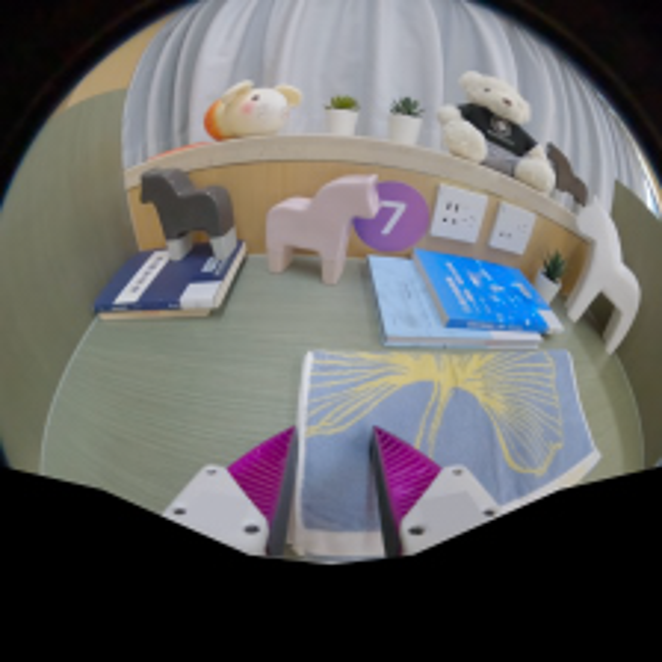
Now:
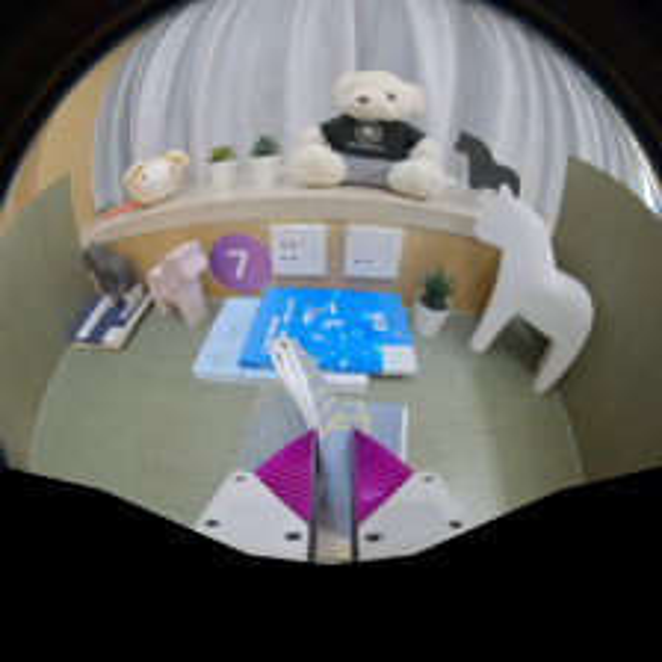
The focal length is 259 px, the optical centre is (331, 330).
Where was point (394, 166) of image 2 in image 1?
[521, 161]
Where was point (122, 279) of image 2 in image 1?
[220, 213]
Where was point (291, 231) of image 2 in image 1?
[458, 194]
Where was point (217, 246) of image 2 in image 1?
hidden
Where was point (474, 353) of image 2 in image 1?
[570, 322]
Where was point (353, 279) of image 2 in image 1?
[493, 250]
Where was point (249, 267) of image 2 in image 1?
[402, 223]
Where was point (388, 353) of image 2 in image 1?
[544, 315]
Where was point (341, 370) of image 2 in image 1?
[527, 328]
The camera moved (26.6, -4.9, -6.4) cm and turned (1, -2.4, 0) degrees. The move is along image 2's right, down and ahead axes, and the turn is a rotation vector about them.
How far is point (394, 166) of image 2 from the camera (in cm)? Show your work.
In image 1: (521, 161)
Lens distortion: too large to triangulate
Estimated depth: about 34.4 cm
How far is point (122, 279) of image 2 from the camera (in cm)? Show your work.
In image 1: (220, 213)
Lens distortion: too large to triangulate
Estimated depth: about 35.8 cm
